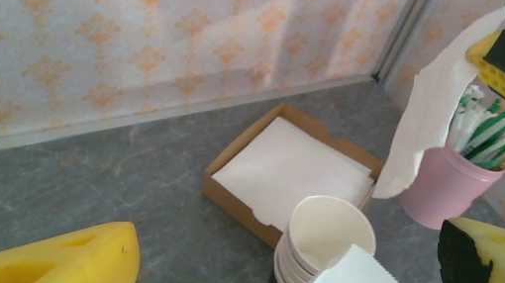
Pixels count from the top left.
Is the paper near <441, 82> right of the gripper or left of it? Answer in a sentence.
To grasp the paper near <441, 82>, the jaws have to slide right.
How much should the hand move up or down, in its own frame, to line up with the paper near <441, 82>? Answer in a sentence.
The gripper's vertical error to the paper near <441, 82>, expressed in its own frame, is 3.5 inches down.
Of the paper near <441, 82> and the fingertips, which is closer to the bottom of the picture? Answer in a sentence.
The fingertips are closer to the bottom edge than the paper near <441, 82>.
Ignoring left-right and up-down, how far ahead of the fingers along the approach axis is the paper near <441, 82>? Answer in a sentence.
Along the gripper's pointing direction, the paper near <441, 82> lies ahead of the fingertips by 11.6 inches.
